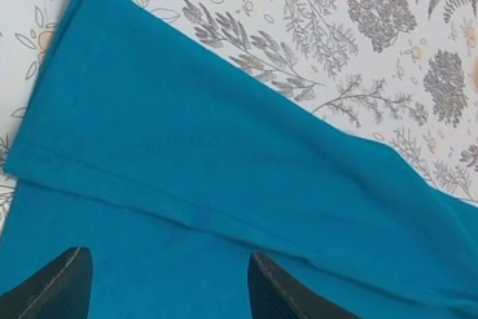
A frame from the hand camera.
[request] how much distance between gripper fingers and the long strip seen at (285, 182)
Answer in m. No need to be exact.
[reply] 0.19
